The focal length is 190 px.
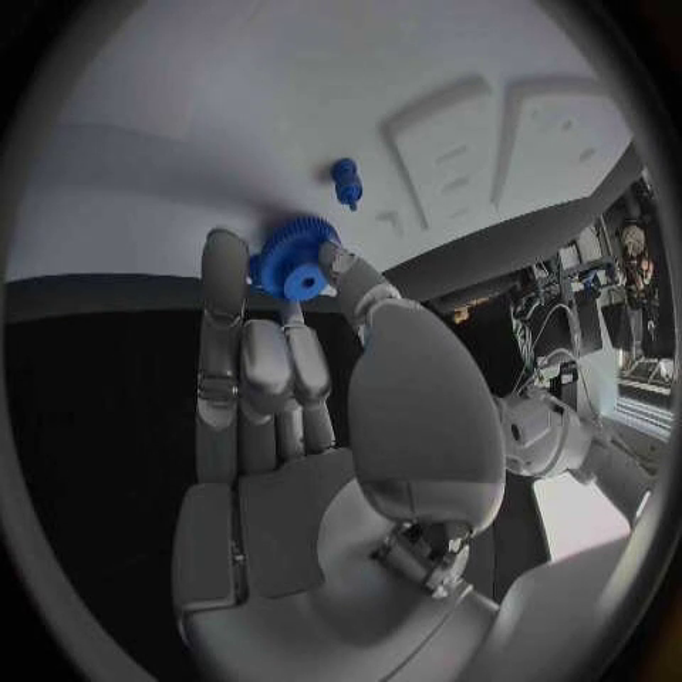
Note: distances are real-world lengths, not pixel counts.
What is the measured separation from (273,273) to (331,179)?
0.061 m

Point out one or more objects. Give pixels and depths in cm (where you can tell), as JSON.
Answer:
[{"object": "cluttered equipment rack", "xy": [591, 277]}, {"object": "blue gear", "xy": [293, 259], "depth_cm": 11.7}]

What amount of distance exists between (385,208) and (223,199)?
104mm

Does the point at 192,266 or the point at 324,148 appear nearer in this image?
the point at 324,148

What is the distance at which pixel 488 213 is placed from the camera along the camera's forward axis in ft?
0.429

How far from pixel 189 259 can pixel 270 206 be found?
0.234 feet

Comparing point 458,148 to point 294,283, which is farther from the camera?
point 294,283

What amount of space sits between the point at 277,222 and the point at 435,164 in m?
0.098

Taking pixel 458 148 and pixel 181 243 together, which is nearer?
pixel 458 148

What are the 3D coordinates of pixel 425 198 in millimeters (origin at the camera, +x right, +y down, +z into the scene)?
(59, -75, 104)

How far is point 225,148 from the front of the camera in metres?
0.055

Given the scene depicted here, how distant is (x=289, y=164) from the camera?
0.241 ft

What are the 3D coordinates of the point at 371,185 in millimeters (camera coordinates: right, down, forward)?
(21, -74, 98)

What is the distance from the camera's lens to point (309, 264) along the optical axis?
0.382ft

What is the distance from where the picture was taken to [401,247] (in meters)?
0.186

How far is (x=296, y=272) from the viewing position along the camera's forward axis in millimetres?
116

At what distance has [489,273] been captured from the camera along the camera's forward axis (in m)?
0.388

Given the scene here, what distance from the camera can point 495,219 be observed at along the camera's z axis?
0.464 feet
